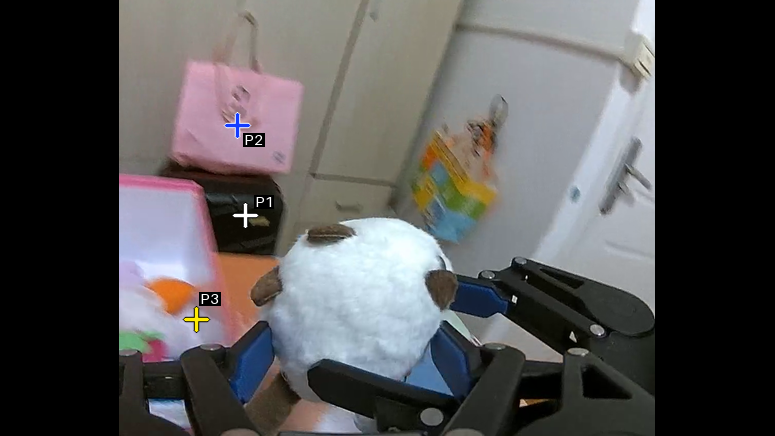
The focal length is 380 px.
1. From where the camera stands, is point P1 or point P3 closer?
point P3
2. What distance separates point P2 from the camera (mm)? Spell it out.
nine hundred two millimetres
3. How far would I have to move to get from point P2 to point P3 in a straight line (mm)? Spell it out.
six hundred ninety-one millimetres
